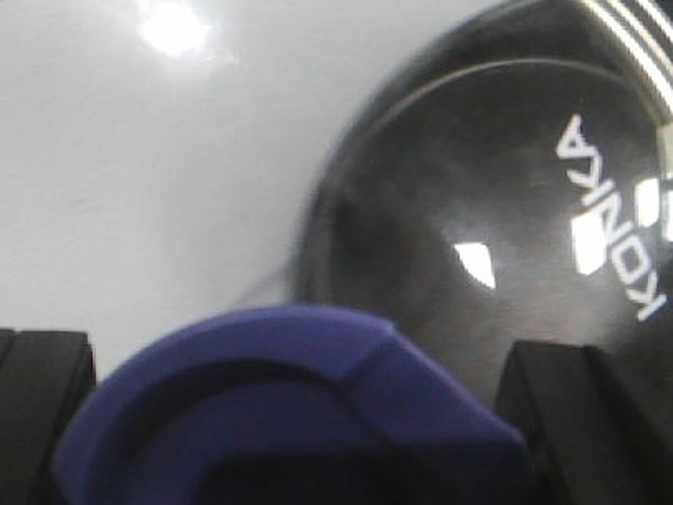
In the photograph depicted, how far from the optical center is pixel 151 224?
284 millimetres

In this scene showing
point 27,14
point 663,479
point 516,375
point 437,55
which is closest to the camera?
point 663,479

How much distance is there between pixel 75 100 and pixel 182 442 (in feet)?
0.69

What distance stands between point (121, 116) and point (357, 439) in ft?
0.70

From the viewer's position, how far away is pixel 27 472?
0.268ft

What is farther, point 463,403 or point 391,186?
point 391,186

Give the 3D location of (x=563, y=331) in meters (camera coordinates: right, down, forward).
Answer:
(0.063, 0.022, 0.232)

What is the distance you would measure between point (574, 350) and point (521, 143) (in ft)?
0.42

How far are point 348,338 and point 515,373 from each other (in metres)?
0.03

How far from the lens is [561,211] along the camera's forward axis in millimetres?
229

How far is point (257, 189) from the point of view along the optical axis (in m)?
0.28

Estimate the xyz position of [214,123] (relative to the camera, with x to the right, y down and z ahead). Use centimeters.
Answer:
(-4.3, -4.5, 28.0)

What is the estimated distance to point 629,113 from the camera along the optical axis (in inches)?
7.48

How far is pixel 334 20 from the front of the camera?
278mm

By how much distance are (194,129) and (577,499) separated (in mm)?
220

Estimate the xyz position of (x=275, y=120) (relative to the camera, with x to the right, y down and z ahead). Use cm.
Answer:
(-2.1, -4.6, 28.2)

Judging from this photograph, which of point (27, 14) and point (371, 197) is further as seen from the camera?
point (27, 14)

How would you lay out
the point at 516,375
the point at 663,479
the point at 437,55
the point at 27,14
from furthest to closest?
the point at 27,14 → the point at 437,55 → the point at 516,375 → the point at 663,479

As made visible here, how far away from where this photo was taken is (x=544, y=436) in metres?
0.09

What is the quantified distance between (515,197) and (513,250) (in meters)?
0.01

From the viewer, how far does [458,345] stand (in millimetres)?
234

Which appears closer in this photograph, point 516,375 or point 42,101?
point 516,375

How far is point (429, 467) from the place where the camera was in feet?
0.30
